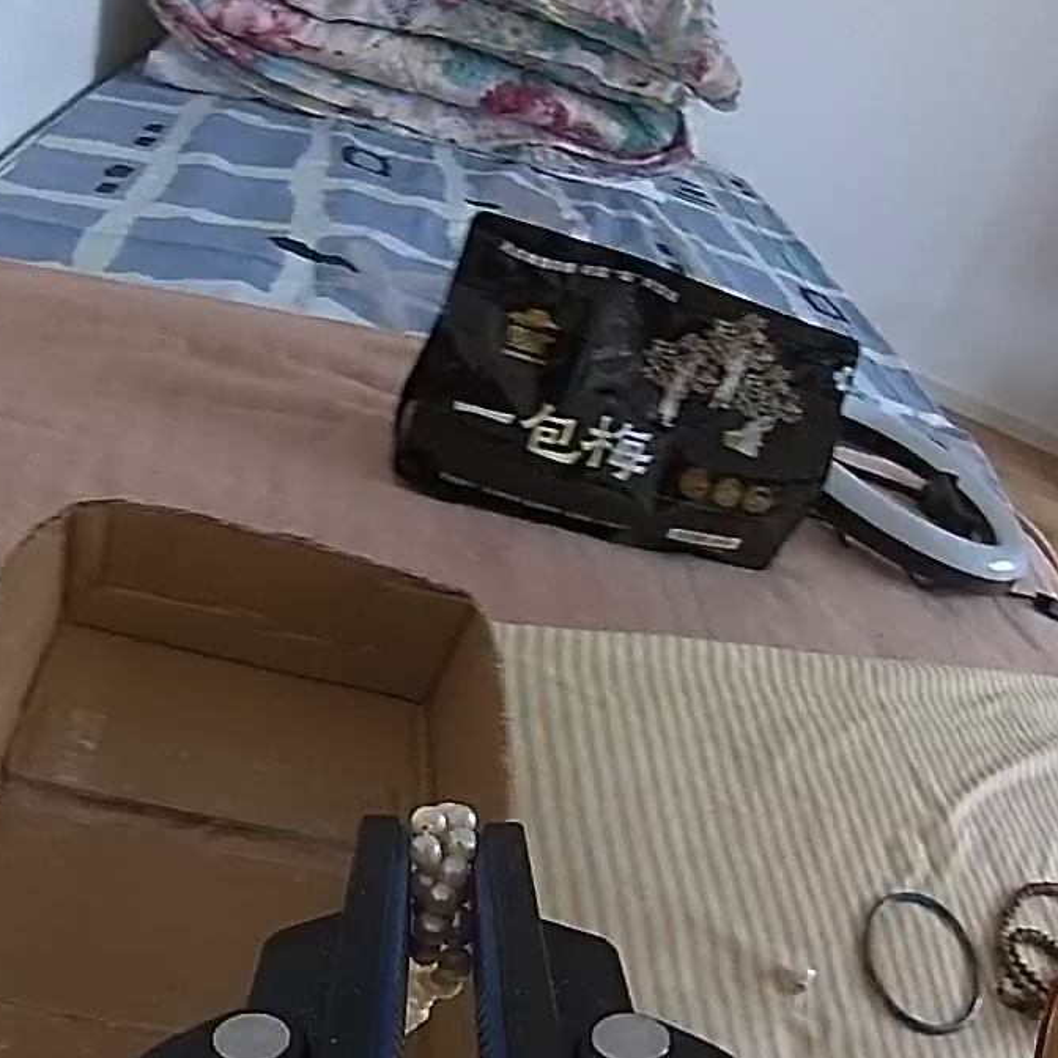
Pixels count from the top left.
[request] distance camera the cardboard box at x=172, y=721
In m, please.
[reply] 0.346m.
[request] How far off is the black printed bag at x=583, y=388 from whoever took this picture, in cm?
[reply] 49.0cm.
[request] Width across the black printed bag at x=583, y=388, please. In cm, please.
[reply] 14.8cm.
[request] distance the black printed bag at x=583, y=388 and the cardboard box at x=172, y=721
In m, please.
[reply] 0.273m.
